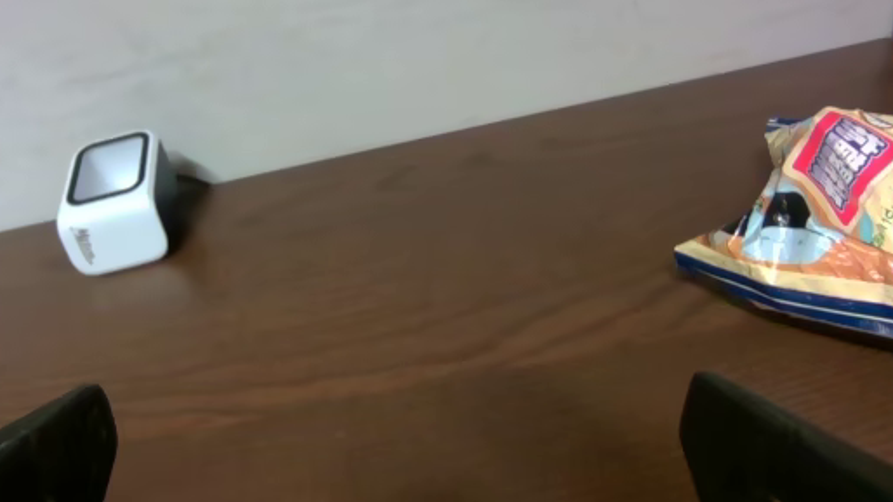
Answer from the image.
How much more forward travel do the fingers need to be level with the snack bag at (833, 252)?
It's 6.7 in.
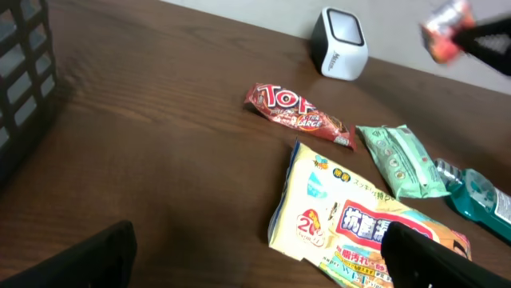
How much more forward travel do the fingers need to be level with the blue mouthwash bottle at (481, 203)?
It's 7.1 in.
